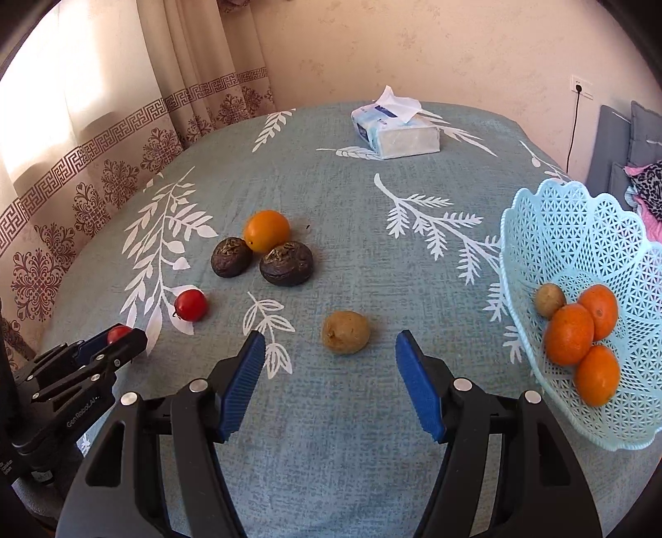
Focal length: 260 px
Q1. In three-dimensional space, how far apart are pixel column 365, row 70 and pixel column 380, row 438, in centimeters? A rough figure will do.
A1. 117

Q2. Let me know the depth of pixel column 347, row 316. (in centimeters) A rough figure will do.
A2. 15

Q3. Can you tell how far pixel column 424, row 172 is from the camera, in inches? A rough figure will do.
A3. 11

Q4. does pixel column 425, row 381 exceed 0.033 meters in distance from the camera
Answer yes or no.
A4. Yes.

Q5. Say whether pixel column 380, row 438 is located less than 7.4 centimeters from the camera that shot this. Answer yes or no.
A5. No.

